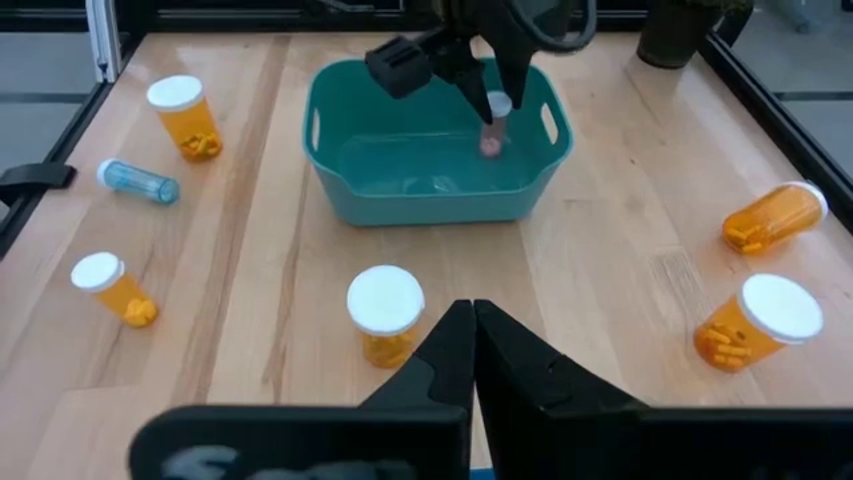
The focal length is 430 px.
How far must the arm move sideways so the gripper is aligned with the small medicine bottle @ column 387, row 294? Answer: 1.4 inches left.
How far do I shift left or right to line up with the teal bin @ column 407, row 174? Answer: 1.2 inches left.
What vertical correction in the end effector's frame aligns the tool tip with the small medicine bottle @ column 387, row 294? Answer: 2.5 inches down.
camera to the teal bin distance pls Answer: 16.1 inches.
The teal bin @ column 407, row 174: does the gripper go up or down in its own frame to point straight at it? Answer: Down.
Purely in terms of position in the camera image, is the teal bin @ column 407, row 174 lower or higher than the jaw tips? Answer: Higher.
